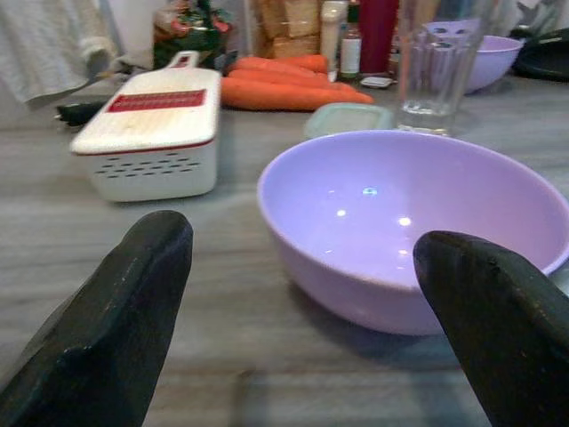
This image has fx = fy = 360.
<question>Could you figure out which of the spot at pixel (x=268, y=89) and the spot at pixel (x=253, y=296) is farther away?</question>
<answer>The spot at pixel (x=268, y=89) is further away.</answer>
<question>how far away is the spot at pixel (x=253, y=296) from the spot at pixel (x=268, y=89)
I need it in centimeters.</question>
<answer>Around 31.0 centimeters, point to point.</answer>
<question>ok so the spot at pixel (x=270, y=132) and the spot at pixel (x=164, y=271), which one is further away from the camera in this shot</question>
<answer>The spot at pixel (x=270, y=132) is farther.</answer>
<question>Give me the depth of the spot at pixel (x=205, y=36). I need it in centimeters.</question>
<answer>The spot at pixel (x=205, y=36) sits about 50.3 centimeters away.</answer>
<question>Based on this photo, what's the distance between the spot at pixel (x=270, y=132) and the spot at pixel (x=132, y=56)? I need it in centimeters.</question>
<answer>34.9 centimeters or so.</answer>
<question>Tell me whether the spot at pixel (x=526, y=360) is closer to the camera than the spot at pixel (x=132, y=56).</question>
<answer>Yep.</answer>
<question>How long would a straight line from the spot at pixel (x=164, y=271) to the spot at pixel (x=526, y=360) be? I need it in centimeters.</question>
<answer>Looks like 7.1 centimeters.</answer>
